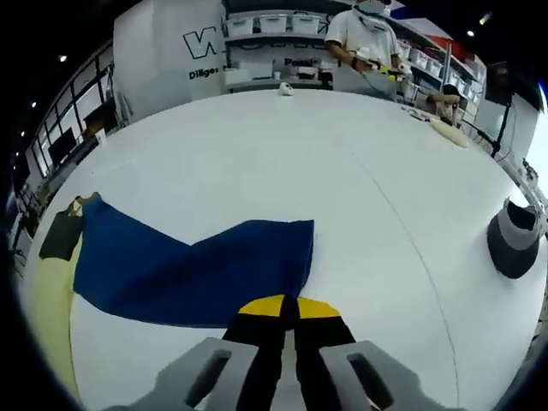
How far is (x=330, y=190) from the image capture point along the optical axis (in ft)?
0.679

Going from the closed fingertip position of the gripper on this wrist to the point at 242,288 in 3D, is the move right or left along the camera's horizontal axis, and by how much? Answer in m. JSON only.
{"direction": "left", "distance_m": 0.041}

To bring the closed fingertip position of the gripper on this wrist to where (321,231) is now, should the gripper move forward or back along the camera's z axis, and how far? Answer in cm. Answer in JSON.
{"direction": "forward", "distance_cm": 3.9}

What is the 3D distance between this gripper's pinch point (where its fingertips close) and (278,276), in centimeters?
1.7

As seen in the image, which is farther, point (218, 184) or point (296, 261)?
point (218, 184)

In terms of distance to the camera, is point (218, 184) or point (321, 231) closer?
point (321, 231)

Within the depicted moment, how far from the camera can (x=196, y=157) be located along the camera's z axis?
0.275 metres

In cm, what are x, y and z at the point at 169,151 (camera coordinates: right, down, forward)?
(-23.3, -12.6, 30.3)

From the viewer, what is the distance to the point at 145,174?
0.253 metres

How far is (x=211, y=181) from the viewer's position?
225mm

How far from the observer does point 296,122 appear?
0.366m

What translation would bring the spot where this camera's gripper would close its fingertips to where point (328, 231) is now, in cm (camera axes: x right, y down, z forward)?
(3.2, -3.8, 3.9)

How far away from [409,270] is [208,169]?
0.279 m

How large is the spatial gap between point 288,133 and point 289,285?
0.943 feet

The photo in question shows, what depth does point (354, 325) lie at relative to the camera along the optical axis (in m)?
0.106

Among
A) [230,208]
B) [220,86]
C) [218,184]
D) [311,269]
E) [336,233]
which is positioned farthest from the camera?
[220,86]

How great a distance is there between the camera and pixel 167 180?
9.19 inches

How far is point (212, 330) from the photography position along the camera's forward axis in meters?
0.104

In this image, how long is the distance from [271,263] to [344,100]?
70.3 cm

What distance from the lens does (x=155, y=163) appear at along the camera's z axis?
0.274 meters

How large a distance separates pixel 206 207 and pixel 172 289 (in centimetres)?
10.1

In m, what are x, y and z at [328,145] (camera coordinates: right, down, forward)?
(0.078, -0.117, 0.288)

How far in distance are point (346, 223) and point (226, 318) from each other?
13.9 cm

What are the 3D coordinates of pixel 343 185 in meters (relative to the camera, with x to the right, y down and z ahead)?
(0.075, -0.034, 0.213)

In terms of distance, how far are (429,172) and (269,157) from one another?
29.1 centimetres

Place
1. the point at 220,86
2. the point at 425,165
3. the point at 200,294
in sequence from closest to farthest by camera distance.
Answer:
1. the point at 200,294
2. the point at 425,165
3. the point at 220,86

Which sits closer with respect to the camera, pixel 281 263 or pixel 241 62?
pixel 281 263
